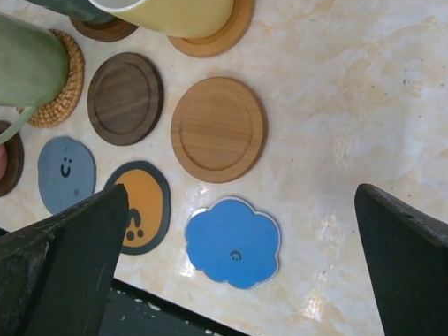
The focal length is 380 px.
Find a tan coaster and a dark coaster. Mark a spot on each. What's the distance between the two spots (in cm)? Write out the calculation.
Tan coaster: pixel (218, 126), depth ≈ 32.4 cm
Dark coaster: pixel (125, 95), depth ≈ 36.6 cm
Gap across the image ≈ 9.8 cm
Depth gap = 36.6 − 32.4 = 4.2 cm
Distance = √(gap across the image² + depth gap²) = √(9.8² + 4.2²) = 10.7 cm
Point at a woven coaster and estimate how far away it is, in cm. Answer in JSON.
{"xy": [54, 112], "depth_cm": 40.2}
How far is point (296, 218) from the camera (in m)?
0.301
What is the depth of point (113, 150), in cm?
37.5
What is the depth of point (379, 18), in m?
0.282
